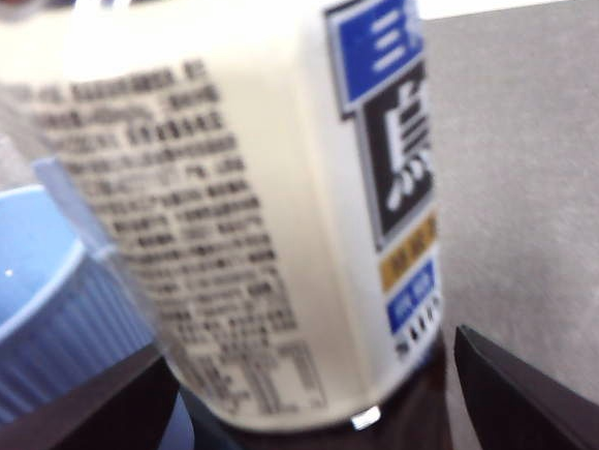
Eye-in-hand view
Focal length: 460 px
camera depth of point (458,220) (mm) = 264
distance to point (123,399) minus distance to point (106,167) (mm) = 38
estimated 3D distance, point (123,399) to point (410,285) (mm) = 60
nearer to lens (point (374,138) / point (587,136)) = point (374,138)
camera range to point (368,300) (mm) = 71
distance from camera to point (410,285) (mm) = 78
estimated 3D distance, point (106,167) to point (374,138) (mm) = 32
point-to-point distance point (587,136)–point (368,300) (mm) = 295
